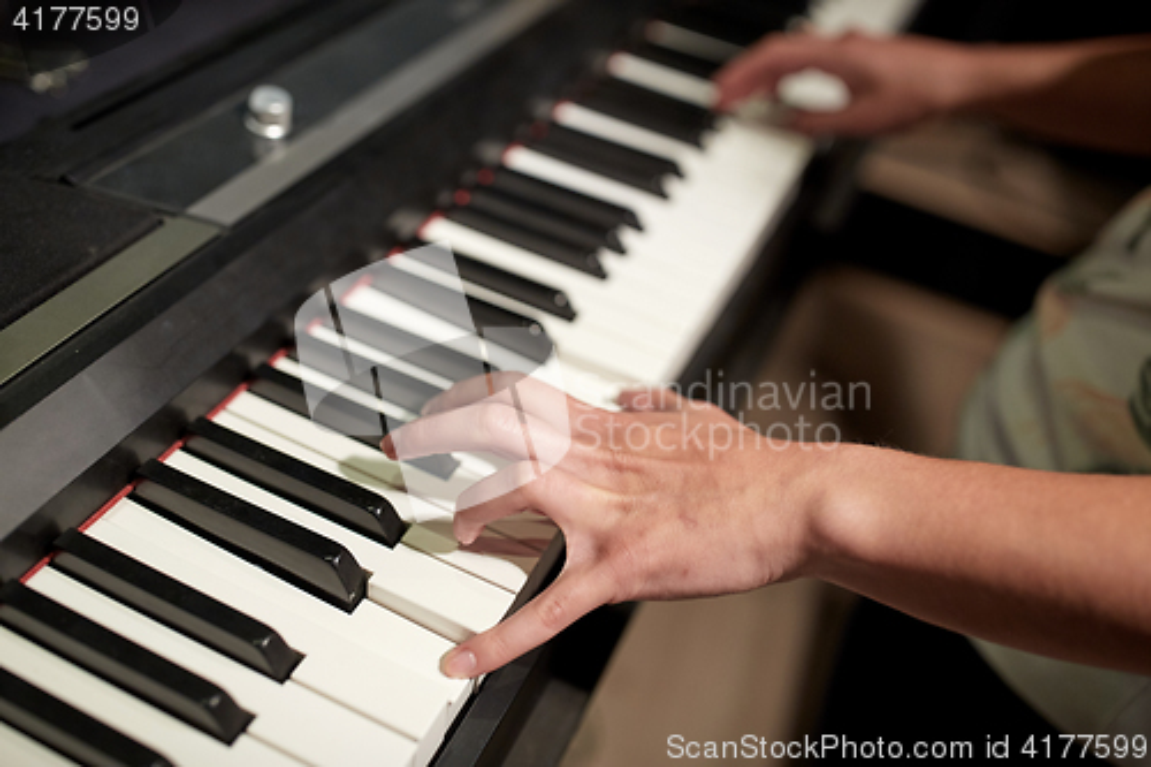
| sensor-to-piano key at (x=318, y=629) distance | 14.4 inches |
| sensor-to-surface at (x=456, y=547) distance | 15.5 inches |
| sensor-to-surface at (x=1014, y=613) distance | 13.7 inches |
